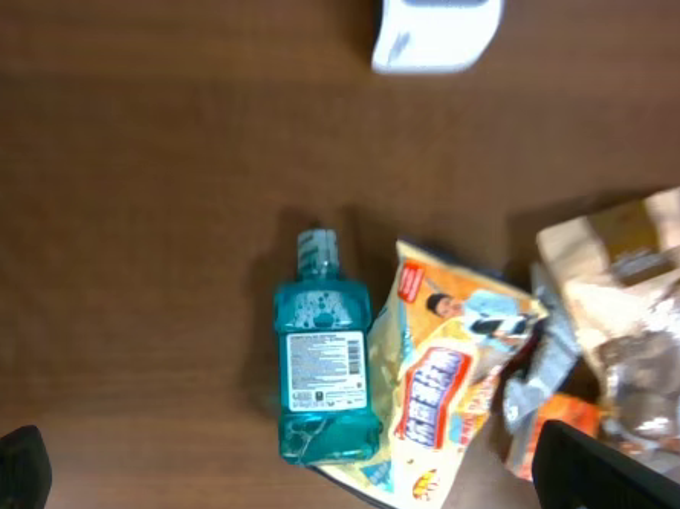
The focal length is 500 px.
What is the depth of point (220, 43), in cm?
40.3
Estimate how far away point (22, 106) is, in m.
0.389
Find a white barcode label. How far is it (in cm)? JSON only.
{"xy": [326, 353], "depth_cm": 36.8}
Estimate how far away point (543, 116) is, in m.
0.427
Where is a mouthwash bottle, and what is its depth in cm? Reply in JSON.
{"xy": [329, 419], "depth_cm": 36.5}
